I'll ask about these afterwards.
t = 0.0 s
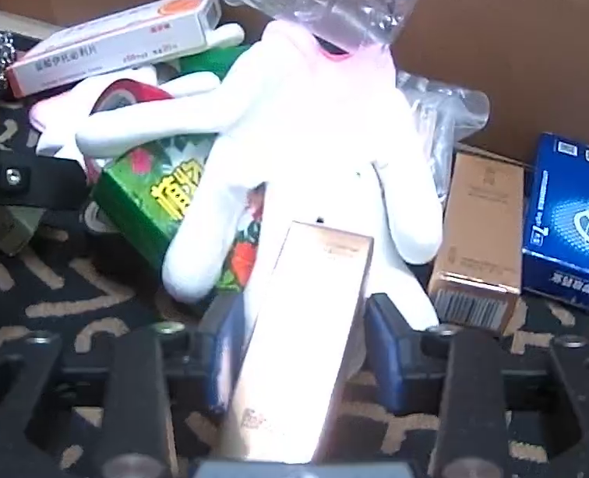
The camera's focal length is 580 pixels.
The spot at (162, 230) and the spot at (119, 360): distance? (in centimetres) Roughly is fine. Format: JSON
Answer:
{"value_cm": 9}
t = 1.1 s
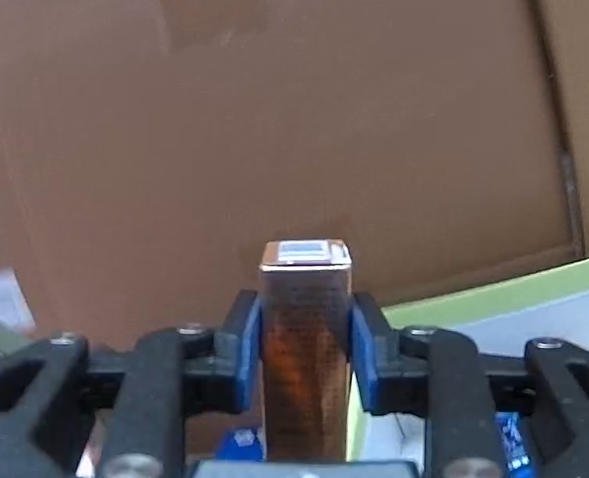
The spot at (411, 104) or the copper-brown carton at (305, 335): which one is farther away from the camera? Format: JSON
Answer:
{"value": "spot at (411, 104)"}
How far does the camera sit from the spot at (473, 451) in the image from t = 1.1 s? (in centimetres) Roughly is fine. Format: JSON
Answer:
{"value_cm": 7}
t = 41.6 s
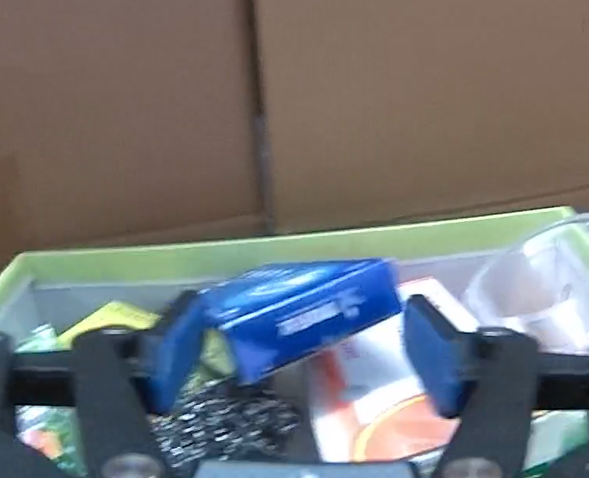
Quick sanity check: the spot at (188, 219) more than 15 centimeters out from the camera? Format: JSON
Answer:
{"value": true}
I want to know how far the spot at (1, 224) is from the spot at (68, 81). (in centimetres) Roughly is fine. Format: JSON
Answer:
{"value_cm": 8}
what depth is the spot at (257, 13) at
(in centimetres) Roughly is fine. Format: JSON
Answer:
{"value_cm": 25}
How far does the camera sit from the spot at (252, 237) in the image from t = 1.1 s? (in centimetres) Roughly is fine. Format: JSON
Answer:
{"value_cm": 36}
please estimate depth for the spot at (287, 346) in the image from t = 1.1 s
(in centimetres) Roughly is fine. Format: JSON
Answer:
{"value_cm": 12}
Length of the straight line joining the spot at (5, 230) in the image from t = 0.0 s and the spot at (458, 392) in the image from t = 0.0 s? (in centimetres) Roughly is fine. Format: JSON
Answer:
{"value_cm": 17}
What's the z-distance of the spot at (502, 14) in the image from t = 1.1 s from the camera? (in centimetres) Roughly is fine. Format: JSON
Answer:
{"value_cm": 31}
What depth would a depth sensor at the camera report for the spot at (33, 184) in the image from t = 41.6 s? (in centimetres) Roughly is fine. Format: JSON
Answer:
{"value_cm": 25}
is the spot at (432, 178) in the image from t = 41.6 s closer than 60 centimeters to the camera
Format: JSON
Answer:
{"value": true}
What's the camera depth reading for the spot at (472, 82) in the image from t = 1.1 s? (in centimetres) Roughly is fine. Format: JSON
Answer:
{"value_cm": 32}
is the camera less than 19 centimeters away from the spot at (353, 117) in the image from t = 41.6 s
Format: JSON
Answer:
{"value": false}
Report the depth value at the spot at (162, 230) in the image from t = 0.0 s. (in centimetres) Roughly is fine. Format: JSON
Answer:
{"value_cm": 18}
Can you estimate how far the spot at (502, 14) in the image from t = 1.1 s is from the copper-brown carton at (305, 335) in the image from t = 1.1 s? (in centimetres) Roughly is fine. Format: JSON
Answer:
{"value_cm": 26}
